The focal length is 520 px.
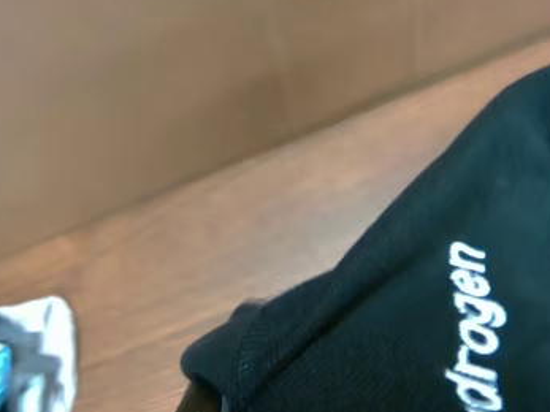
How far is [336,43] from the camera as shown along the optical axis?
0.494 meters

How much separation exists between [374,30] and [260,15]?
0.426 ft

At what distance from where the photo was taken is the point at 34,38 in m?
0.368

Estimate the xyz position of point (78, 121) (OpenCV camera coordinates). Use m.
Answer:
(-0.178, -0.077, 0.455)

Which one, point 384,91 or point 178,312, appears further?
point 384,91

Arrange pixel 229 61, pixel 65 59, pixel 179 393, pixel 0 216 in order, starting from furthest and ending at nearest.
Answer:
pixel 0 216 → pixel 179 393 → pixel 229 61 → pixel 65 59

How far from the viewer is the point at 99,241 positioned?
59.3cm

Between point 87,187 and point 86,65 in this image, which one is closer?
point 86,65

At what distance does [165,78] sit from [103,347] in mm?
289

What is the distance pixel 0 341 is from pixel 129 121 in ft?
0.800

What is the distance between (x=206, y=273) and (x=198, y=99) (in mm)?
185

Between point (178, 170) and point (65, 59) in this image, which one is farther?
point (178, 170)

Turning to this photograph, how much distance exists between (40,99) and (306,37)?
239 millimetres

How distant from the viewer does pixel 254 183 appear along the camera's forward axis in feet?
1.927

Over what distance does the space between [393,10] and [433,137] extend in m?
0.150

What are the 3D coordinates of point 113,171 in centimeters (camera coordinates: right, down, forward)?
(-17.2, -3.6, 53.9)

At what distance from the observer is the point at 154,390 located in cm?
50.7

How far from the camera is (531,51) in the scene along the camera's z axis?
1.948ft

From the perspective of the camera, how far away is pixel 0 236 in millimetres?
567

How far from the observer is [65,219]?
1.918ft

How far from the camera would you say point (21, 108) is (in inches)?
16.51

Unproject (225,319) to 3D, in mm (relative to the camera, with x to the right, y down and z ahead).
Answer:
(-51, 116, 525)

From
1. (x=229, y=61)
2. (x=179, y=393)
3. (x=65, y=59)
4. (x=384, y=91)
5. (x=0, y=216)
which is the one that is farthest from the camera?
(x=384, y=91)
